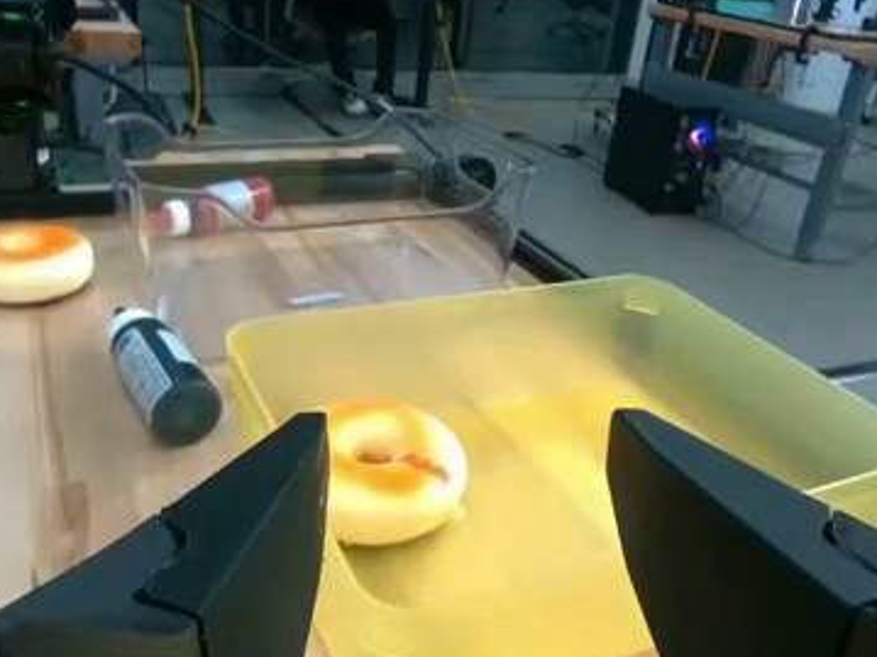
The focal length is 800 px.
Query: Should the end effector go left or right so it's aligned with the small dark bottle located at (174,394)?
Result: Left.
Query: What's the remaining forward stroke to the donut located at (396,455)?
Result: 21.8cm.
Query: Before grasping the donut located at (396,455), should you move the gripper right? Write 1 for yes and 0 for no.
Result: 0
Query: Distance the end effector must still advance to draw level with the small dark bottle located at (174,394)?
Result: 24.0cm.
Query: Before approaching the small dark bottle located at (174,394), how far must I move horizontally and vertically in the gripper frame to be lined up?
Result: Left: 12.2cm, down: 10.8cm.
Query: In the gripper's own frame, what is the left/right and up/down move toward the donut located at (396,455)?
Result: Left: 1.8cm, down: 12.7cm.
